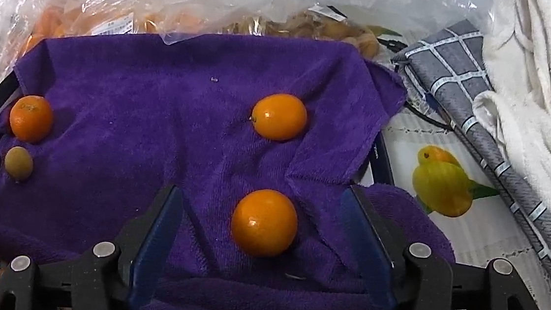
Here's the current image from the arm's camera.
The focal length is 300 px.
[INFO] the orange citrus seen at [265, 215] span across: 1.2 inches
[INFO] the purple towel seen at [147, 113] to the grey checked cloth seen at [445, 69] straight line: 9.8 inches
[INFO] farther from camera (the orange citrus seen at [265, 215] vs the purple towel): the purple towel
